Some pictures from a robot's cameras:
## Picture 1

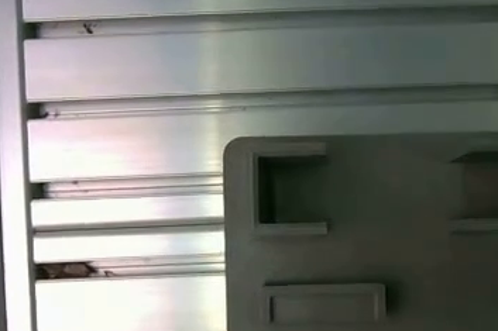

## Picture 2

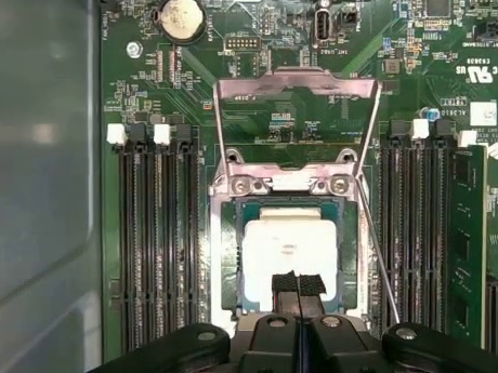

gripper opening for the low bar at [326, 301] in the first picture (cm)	2
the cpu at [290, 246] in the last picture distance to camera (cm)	20
